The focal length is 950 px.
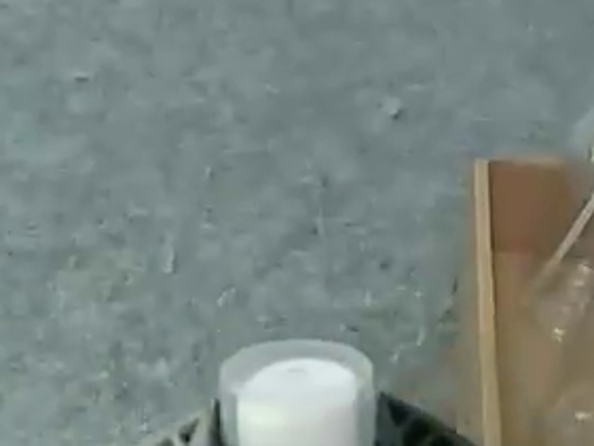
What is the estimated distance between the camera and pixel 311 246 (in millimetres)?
412

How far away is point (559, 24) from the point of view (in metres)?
0.505

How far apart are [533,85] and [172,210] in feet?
0.630

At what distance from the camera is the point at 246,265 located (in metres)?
0.404

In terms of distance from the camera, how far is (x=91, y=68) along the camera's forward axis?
485 mm

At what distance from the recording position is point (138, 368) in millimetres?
371

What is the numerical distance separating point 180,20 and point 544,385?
27.2cm

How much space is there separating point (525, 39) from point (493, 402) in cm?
25.6

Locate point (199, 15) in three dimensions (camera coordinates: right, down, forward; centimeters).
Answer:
(-5.1, -10.8, 51.1)

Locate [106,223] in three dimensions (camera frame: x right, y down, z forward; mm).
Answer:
(-83, 0, 423)

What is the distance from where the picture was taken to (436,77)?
0.486 meters

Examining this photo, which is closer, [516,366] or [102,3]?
[516,366]

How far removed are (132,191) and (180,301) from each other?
68 mm

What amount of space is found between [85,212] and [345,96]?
0.140m

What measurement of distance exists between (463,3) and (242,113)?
145 millimetres

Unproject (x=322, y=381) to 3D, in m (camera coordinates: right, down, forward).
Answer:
(0.003, 0.020, 0.121)

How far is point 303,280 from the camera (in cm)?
40.0

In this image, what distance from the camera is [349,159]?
1.474ft

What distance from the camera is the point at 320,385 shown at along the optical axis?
4.72 inches
